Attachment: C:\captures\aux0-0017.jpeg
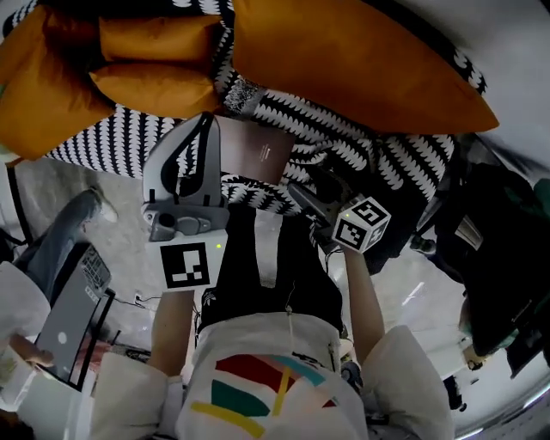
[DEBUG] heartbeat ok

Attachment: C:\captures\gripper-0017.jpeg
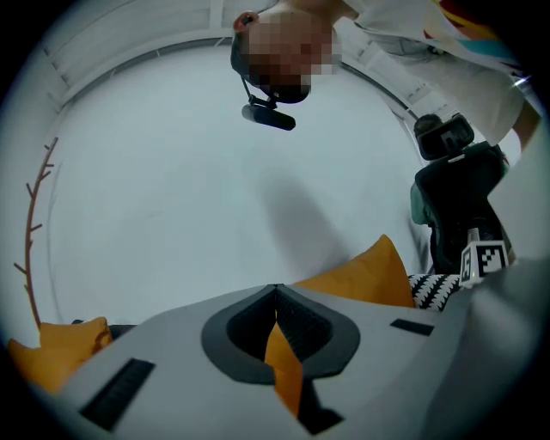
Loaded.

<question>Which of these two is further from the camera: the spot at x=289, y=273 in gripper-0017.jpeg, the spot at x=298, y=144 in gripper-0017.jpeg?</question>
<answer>The spot at x=298, y=144 in gripper-0017.jpeg.</answer>
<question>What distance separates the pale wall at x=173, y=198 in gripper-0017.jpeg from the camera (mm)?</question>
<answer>395 millimeters.</answer>
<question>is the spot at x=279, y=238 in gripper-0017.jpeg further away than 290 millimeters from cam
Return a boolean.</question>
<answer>True</answer>
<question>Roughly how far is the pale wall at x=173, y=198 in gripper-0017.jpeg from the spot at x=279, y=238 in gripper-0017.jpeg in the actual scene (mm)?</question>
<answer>412 millimeters.</answer>
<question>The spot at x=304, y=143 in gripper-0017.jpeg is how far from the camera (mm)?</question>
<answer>555 millimeters.</answer>
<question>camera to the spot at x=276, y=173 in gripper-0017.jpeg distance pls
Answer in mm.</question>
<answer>497 millimeters.</answer>
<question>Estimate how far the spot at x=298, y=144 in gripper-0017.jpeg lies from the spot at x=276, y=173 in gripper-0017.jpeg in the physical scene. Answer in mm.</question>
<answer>205 millimeters.</answer>
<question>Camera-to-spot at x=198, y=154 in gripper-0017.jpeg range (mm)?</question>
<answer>437 millimeters.</answer>
